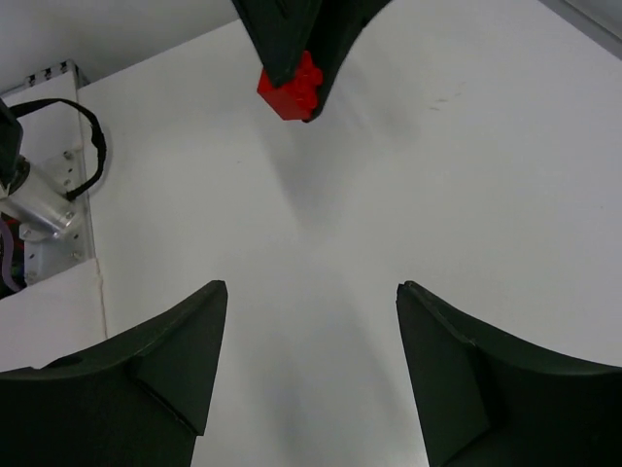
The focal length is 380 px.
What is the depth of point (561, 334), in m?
0.34
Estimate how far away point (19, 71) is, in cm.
66.8
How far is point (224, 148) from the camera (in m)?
0.52
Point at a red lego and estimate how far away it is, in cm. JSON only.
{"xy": [293, 101], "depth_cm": 21.7}
